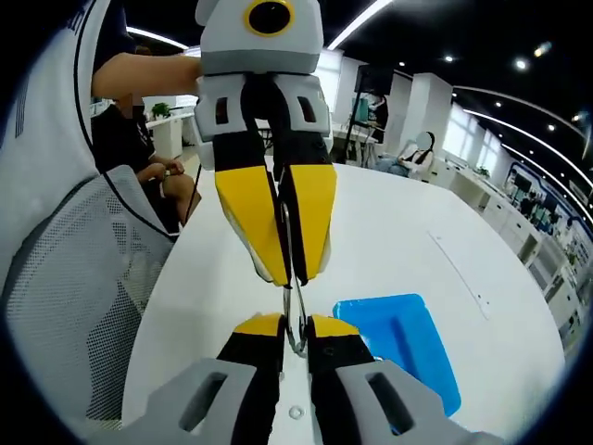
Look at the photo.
I'm trying to figure out if the spot at (158, 118) or the spot at (300, 112) is closer to the camera. Which?
the spot at (300, 112)
Along the viewing direction, how far away is the spot at (386, 244), in cm?
37cm
depth from camera for the spot at (452, 133)
I need it in cm.
351cm
What's the z-distance of the spot at (153, 111) from the camera, in cm?
237cm
